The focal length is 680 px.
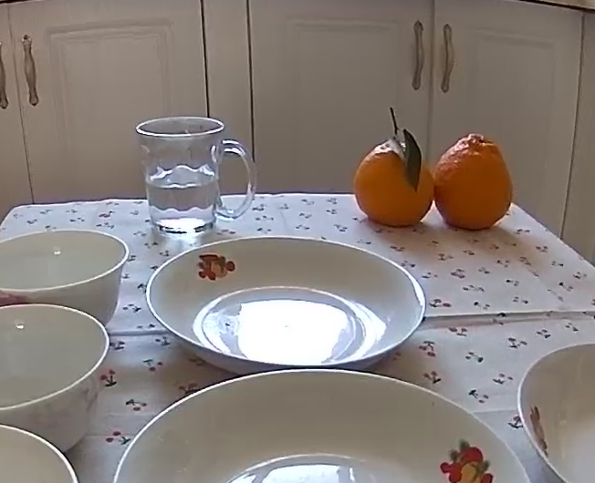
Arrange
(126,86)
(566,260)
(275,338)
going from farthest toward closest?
(126,86) → (566,260) → (275,338)

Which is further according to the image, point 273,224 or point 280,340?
point 273,224

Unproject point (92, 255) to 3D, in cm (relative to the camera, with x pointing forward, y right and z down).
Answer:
(46.9, -14.5, 0.8)

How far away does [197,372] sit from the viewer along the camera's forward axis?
0.405 meters

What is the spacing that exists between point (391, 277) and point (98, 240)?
21.1 centimetres

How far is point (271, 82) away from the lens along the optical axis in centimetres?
135.4

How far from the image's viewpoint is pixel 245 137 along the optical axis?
1.385 metres

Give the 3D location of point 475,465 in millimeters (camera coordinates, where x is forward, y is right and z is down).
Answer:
(303, 88, 101)

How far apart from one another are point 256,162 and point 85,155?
1.148ft

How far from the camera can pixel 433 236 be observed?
65.6 cm

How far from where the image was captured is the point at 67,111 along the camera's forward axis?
1.292 meters

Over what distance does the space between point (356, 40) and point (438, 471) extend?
1.165 m

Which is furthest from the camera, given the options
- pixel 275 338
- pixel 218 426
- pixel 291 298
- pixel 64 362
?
pixel 291 298

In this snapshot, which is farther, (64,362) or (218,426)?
(64,362)

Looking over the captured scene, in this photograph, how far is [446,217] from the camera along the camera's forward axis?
68.3cm

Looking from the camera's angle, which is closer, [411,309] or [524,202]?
[411,309]

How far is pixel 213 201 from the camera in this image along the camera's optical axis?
24.61 inches

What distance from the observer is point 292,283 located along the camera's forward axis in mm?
514

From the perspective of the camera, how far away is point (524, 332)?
1.581 ft

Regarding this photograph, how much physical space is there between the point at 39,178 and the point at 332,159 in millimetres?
608

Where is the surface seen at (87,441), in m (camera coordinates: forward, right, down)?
(0.336, -0.110, 0.105)

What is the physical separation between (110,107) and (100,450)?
108.0cm

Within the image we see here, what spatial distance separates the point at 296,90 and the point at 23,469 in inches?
47.05
